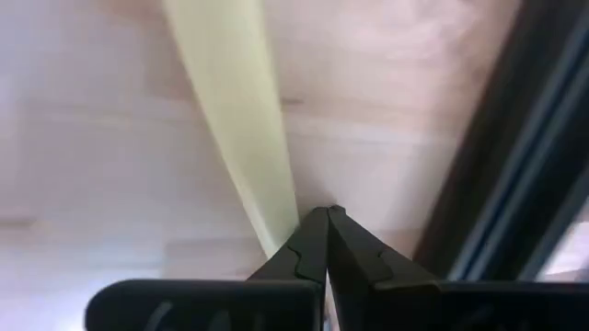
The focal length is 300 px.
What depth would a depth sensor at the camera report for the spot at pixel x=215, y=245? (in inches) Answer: 3.8
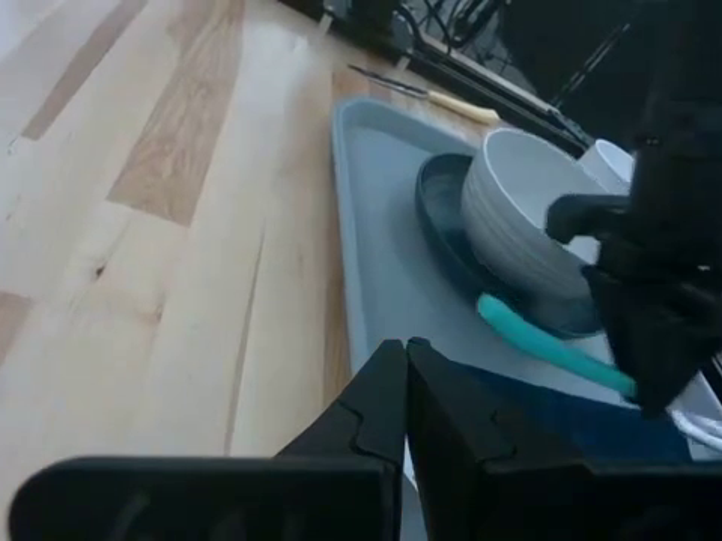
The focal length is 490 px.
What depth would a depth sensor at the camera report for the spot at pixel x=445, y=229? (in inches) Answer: 15.2
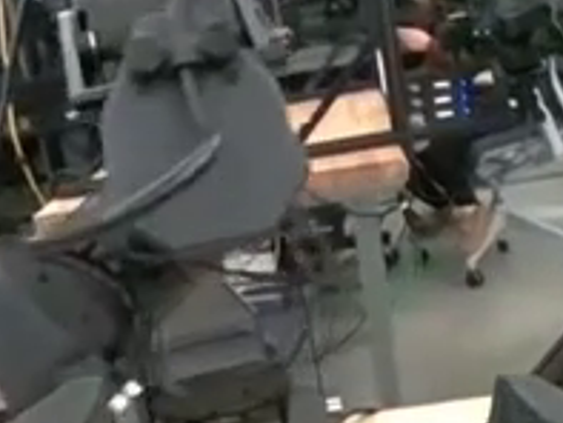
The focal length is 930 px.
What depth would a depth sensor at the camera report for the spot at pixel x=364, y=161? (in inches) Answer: 74.8
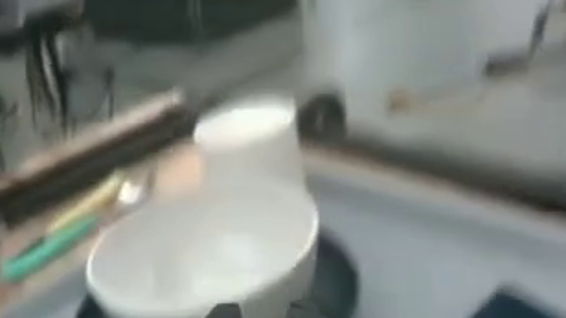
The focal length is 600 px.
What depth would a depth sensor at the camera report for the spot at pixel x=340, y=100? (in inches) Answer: 27.6
